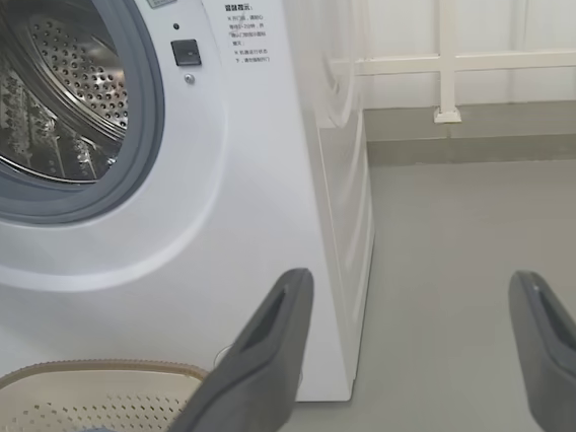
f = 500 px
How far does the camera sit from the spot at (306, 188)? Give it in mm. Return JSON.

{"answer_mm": 492}

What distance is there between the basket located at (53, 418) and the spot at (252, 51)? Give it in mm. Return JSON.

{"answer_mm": 511}

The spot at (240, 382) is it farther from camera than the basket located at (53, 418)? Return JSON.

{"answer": false}

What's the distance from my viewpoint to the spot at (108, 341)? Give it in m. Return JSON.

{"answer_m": 0.656}

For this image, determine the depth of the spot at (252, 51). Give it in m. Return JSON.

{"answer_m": 0.439}

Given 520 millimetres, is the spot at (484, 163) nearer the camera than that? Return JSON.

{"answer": false}

